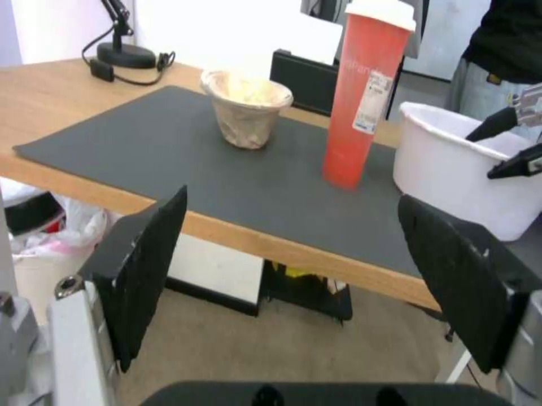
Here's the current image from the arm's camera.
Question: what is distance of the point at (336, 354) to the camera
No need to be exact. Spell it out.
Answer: One hundred twenty-one centimetres.

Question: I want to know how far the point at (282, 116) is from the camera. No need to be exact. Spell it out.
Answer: Sixty-five centimetres.

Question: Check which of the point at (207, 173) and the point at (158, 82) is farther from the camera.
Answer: The point at (158, 82).

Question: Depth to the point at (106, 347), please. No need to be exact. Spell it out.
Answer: Eight centimetres.

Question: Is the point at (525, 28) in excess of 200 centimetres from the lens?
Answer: No.

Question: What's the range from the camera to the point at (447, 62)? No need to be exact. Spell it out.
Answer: Two hundred sixty-seven centimetres.

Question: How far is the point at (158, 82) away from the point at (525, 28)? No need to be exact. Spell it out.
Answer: One hundred thirty-seven centimetres.

